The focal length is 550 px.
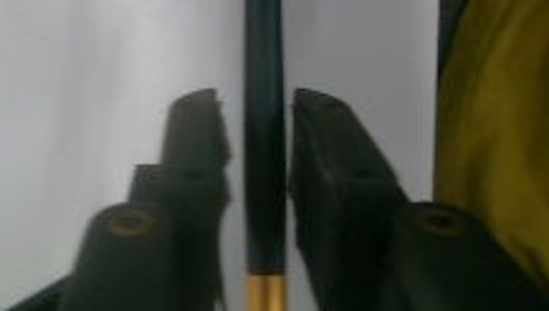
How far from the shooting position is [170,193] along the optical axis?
3.05 inches

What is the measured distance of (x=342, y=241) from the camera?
7.8cm

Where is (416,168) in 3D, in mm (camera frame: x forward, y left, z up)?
(182, -44, -3)

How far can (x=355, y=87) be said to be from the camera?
182 millimetres

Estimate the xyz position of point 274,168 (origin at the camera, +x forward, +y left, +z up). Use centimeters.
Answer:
(8.9, 0.0, -0.2)

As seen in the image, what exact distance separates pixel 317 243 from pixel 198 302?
2.0 centimetres

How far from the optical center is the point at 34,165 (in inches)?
6.02

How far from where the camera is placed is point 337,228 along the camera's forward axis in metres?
0.08

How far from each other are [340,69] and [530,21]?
0.15m

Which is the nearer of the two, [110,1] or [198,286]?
[198,286]

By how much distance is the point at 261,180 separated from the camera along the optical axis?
8.8cm

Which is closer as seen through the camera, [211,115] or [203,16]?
[211,115]

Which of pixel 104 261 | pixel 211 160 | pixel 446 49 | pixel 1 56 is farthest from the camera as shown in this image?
pixel 446 49

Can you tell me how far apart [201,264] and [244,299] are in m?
0.09

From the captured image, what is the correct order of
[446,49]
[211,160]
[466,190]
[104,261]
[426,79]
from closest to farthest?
[104,261], [211,160], [426,79], [466,190], [446,49]

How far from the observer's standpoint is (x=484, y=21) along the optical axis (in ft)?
0.93

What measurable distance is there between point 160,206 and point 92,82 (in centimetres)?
10.0

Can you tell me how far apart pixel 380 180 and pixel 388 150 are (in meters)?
0.10

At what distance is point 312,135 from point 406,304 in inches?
1.18

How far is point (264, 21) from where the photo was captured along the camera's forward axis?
9.3cm

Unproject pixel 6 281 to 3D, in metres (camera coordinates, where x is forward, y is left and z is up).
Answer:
(0.147, 0.074, -0.035)

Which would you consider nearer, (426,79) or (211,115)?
(211,115)

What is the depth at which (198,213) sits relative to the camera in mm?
77
